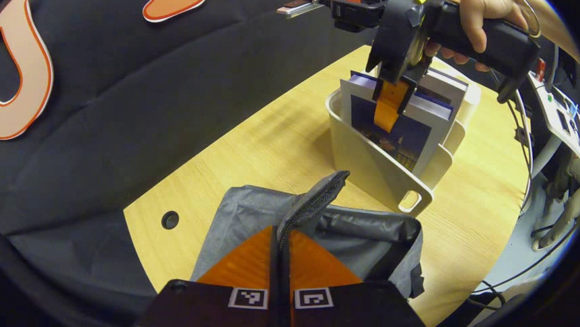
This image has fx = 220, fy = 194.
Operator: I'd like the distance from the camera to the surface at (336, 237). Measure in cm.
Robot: Approximately 36.2 cm.
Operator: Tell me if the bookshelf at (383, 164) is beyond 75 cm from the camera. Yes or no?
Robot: No
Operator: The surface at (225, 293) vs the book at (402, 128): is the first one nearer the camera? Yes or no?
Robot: Yes
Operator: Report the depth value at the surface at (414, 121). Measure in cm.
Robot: It's about 24.0 cm away.
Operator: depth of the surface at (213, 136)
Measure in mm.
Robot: Roughly 576 mm from the viewpoint.
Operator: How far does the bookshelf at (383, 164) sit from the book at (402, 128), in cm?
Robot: Roughly 7.5 cm.
